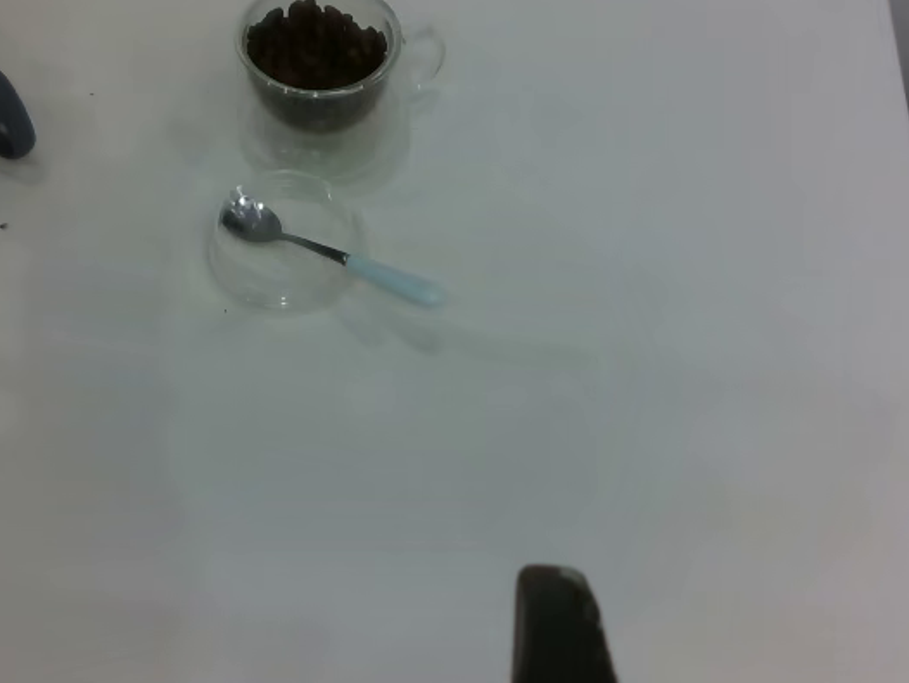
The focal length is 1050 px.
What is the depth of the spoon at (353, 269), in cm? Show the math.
Actual span ≈ 12.6 cm
Edges: (223, 204), (429, 307)
Span in the image = √((429 - 223)² + (307 - 204)²) = 230 px
Distance from the camera = focal length × actual span / span in the image = 1050 × 12.6 / 230 = 57.5 cm
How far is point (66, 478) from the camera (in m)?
0.488
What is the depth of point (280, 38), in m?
0.545
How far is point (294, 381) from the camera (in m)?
0.520
